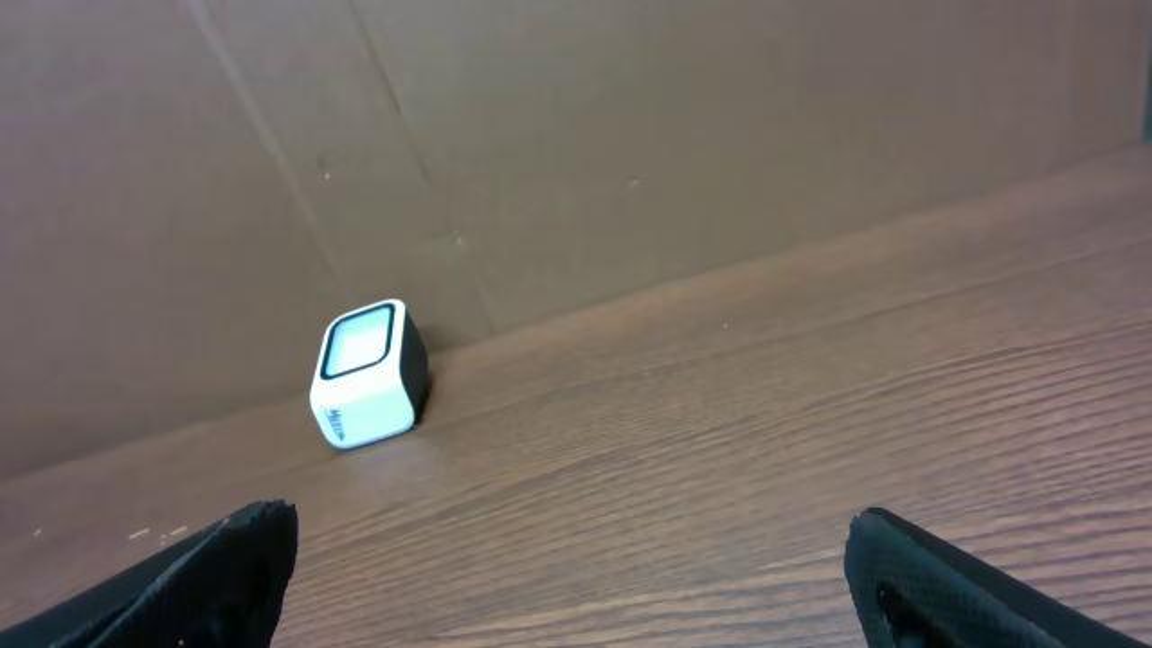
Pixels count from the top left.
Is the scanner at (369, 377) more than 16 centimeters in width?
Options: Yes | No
No
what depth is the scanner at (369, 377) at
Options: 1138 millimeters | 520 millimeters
520 millimeters
